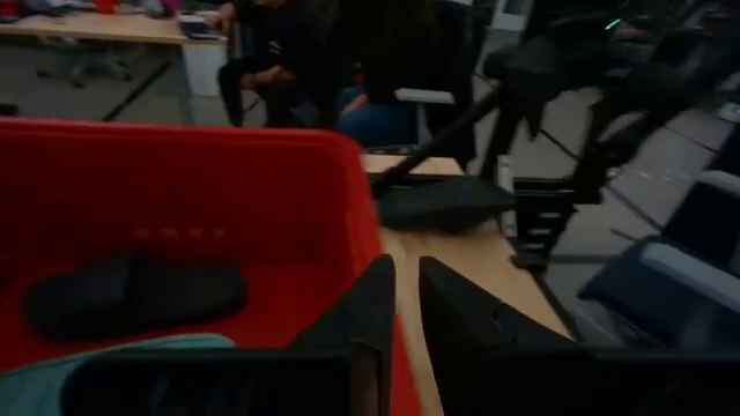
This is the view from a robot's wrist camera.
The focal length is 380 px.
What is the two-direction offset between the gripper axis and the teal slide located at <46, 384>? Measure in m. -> left: 0.267 m / down: 0.173 m
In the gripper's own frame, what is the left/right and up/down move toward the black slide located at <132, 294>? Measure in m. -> left: 0.277 m / down: 0.171 m
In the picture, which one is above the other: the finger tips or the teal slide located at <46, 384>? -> the finger tips
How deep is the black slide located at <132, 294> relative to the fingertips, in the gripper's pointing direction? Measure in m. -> around 0.259 m
